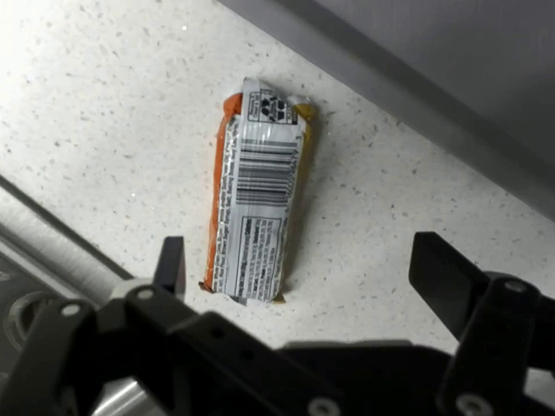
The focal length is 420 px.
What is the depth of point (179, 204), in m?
0.231
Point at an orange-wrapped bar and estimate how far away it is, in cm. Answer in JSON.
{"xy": [256, 202], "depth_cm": 19.8}
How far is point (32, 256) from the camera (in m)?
0.257
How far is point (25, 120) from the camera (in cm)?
21.5
